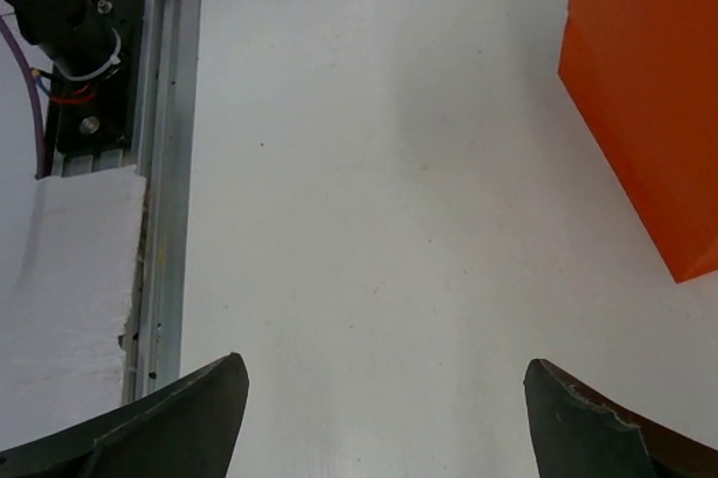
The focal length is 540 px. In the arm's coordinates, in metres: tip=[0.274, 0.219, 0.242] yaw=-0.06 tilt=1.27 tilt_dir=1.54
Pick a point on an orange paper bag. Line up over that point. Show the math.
Orange paper bag: at (703, 81)
Spot straight below the gripper: (433, 463)
Offset right in the image ≈ 0.148 m
Offset up in the image ≈ 0.168 m
Image right, in the arm's axes = (cos(yaw), sin(yaw)) = (cos(-0.06), sin(-0.06)) = (0.998, -0.060)
Image up, in the arm's axes = (-sin(yaw), cos(yaw)) = (0.060, 0.998)
Move = offset right × image right + offset up × image up = 0.148 × (0.998, -0.060) + 0.168 × (0.060, 0.998) = (0.158, 0.159) m
Target = tip + move = (0.274, 0.219) + (0.158, 0.159) = (0.432, 0.378) m
Distance to move = √(0.158² + 0.159²) = 0.224 m
Already lined up (within 0.02 m)? 0.224 ≥ 0.02, so no
